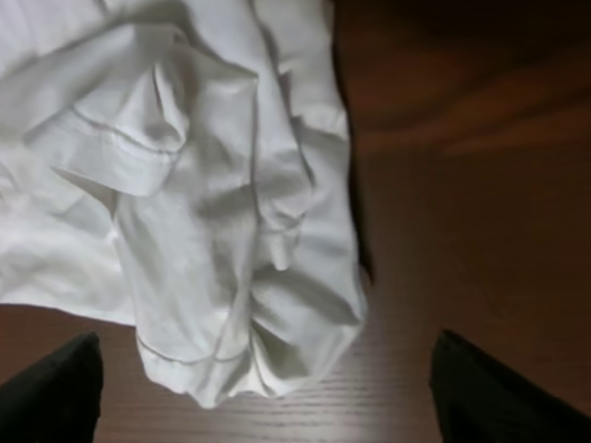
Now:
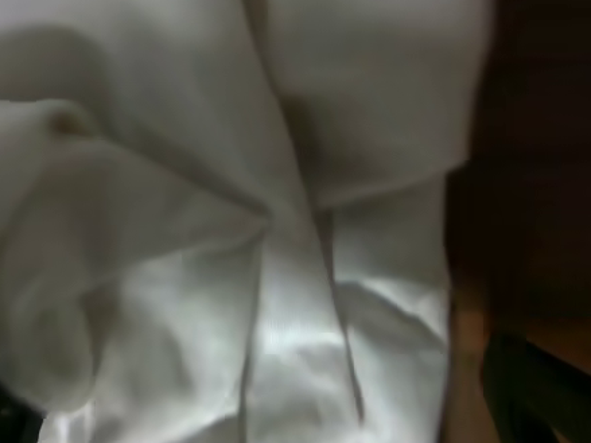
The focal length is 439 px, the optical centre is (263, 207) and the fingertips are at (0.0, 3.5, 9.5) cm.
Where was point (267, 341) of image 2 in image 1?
[262, 147]
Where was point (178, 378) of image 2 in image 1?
[224, 156]
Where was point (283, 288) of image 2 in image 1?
[268, 117]
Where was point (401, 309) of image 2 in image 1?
[322, 134]
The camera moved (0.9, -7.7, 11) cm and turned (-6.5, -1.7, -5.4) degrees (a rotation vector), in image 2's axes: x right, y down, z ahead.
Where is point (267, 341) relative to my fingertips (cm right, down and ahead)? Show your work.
In image 1: (262, 147)
Lens distortion: small
Corrected for the turn = (262, 147) rotated by (6.5, 1.7, 5.4) degrees = (283, 96)
Parallax in y = 96 − 341 = -245 px
Pixels from centre = 96 − 207 = -111 px
Depth = (focal length × move down − pixels from centre × move ahead) ÷ parallax = (439 × (-7.7) − (-111) × 11) ÷ (-245) = (-3380.3 − (-1221)) ÷ (-245) = -2159.3 ÷ (-245) = 8.8 cm
Right of the camera = (x − centre x) × depth ÷ focal length = (267 − 263) × 8.8 ÷ 439 = 0.1 cm
Down from the camera = (y − centre y) × depth ÷ focal length = (341 − 207) × 8.8 ÷ 439 = 2.7 cm
Offset = (right, down, depth) − fingertips = (0.1, 2.7, 8.8) − (0.0, 3.5, 9.5) = (0.1, -0.8, -0.7) cm
Between the fingers? yes
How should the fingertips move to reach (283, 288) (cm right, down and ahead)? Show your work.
In image 1: (268, 117)
Lens distortion: small
Corrected for the turn = (268, 117) rotated by (6.5, 1.7, 5.4) degrees = (292, 65)
Parallax in y = 65 − 288 = -223 px
Pixels from centre = 65 − 207 = -142 px
Depth = (focal length × move down − pixels from centre × move ahead) ÷ parallax = (439 × (-7.7) − (-142) × 11) ÷ (-223) = (-3380.3 − (-1562)) ÷ (-223) = -1818.3 ÷ (-223) = 8.2 cm
Right of the camera = (x − centre x) × depth ÷ focal length = (283 − 263) × 8.2 ÷ 439 = 0.4 cm
Down from the camera = (y − centre y) × depth ÷ focal length = (288 − 207) × 8.2 ÷ 439 = 1.5 cm
Offset = (right, down, depth) − fingertips = (0.4, 1.5, 8.2) − (0.0, 3.5, 9.5) = (0.4, -2.0, -1.3) cm
Between the fingers? no
